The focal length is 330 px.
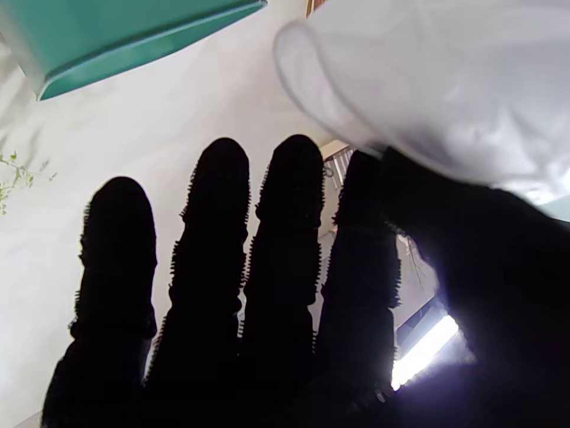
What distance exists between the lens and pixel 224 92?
2.001 ft

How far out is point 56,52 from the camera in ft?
0.540

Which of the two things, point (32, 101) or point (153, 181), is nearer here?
point (32, 101)

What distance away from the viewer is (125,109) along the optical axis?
1.739 ft

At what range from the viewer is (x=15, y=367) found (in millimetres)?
540

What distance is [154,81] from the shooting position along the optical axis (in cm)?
54.1

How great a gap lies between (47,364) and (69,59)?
633 millimetres

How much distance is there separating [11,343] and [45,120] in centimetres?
38.5

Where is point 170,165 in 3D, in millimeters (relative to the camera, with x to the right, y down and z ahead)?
(-216, -91, 596)

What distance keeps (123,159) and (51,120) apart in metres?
0.117

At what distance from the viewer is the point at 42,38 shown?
16.3 centimetres

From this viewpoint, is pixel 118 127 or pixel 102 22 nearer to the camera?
pixel 102 22

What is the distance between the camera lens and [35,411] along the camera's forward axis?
579 millimetres

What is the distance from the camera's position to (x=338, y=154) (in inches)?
29.48

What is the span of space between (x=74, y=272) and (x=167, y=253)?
165 mm

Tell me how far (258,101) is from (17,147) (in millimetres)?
414

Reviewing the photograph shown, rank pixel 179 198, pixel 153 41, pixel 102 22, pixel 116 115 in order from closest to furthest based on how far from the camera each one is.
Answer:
pixel 102 22
pixel 153 41
pixel 116 115
pixel 179 198

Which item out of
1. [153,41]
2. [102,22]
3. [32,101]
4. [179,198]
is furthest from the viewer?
[179,198]

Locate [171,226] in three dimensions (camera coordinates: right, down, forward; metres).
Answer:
(-0.227, 0.024, 0.631)

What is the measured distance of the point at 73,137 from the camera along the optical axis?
1.635 feet

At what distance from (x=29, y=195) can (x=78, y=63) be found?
17.25 inches

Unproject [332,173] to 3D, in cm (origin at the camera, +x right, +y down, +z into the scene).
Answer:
(10.6, -9.3, 75.0)
